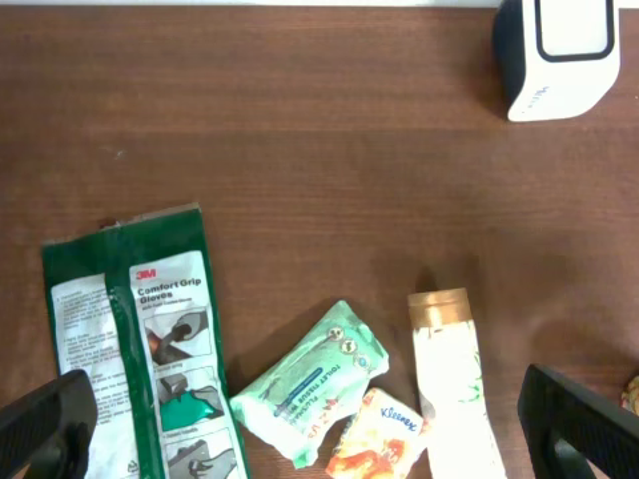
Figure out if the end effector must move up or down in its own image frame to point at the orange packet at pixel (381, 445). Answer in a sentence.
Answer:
The gripper should go down.
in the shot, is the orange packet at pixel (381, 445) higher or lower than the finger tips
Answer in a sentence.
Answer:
The orange packet at pixel (381, 445) is lower in the shot.
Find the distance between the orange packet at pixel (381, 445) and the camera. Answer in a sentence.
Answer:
The orange packet at pixel (381, 445) sits about 12.7 inches away.
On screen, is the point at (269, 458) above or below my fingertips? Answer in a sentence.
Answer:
In the image, the point at (269, 458) is below the fingertips.
